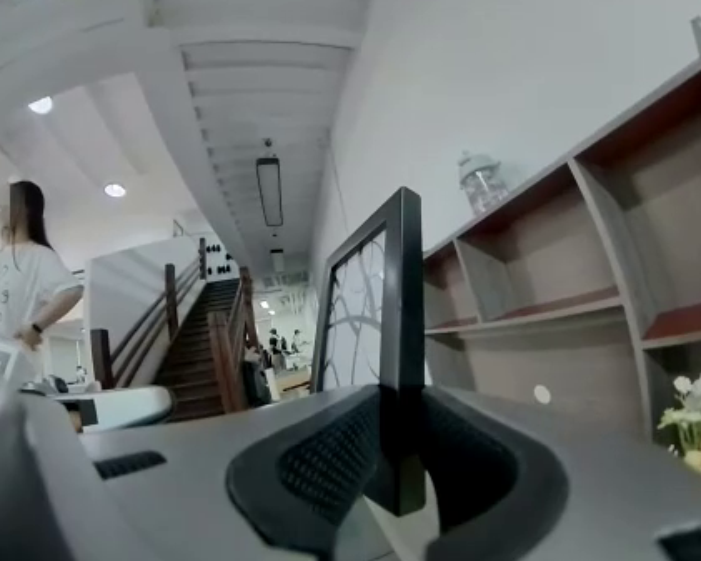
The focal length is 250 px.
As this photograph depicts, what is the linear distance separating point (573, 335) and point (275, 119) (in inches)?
91.44

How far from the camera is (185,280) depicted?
491.7 cm

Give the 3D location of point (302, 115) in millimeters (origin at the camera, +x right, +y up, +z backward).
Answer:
(-444, 1347, -1856)

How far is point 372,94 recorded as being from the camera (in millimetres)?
1119

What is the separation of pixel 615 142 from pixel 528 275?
1.134 ft

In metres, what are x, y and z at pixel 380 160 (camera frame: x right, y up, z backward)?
(0.134, 0.595, -1.156)

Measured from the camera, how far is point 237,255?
4.04 m

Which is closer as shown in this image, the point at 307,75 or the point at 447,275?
the point at 447,275

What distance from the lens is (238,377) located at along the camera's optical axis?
2.72 meters

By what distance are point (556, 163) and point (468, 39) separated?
0.54 meters

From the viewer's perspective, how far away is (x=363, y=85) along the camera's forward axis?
3.972 ft

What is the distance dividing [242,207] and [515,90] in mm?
3159

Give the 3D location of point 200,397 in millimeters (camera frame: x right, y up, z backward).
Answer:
(-1863, -1409, -2809)

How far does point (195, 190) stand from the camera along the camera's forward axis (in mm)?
2230

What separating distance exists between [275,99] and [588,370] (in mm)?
2292

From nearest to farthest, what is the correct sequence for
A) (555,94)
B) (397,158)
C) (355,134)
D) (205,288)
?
(555,94) → (397,158) → (355,134) → (205,288)

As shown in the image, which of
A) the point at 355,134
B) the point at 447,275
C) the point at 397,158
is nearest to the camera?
the point at 447,275

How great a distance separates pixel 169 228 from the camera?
5014 millimetres

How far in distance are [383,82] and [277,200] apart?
170.6cm

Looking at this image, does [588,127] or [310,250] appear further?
[310,250]

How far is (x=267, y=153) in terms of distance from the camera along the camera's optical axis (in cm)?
222.4

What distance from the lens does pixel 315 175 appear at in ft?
8.84

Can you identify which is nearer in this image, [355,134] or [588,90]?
[588,90]
